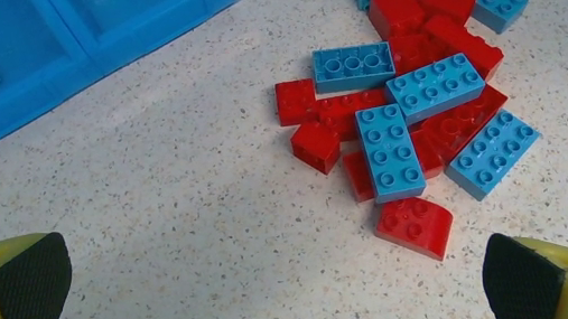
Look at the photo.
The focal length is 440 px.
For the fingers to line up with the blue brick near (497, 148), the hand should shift sixteen centimetres right.
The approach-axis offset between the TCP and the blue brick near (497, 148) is twenty centimetres.
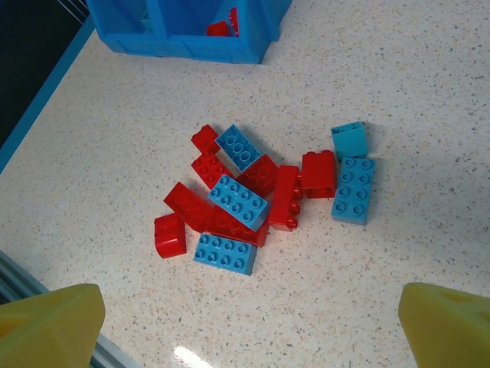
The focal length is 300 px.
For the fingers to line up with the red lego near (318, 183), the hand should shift seven centimetres right.
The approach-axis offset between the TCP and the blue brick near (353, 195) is nineteen centimetres.
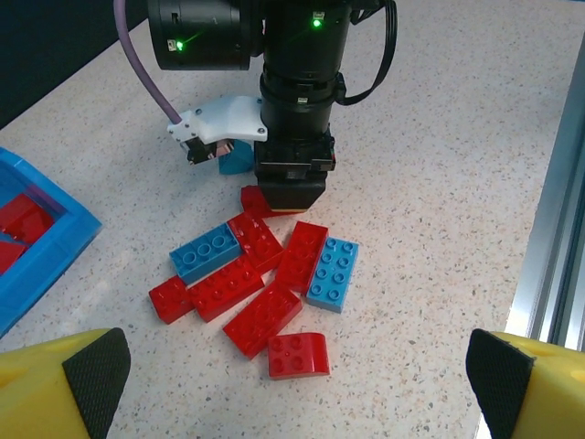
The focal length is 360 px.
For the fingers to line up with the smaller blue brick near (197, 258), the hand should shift ten centimetres left.
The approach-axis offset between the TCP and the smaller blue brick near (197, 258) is twenty-two centimetres.
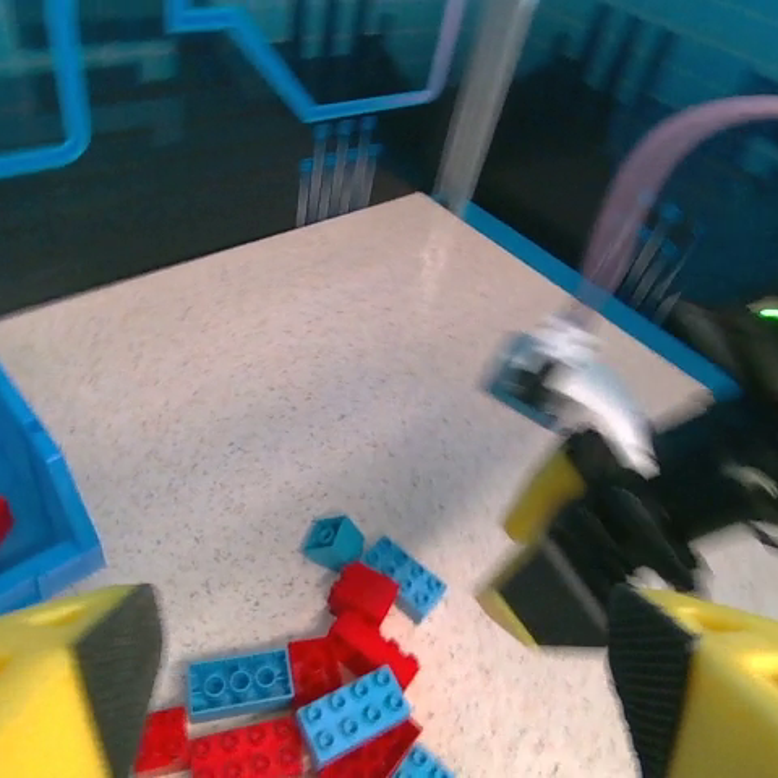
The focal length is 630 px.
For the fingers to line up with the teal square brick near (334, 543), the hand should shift four centimetres left.
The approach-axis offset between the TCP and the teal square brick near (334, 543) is thirty centimetres.
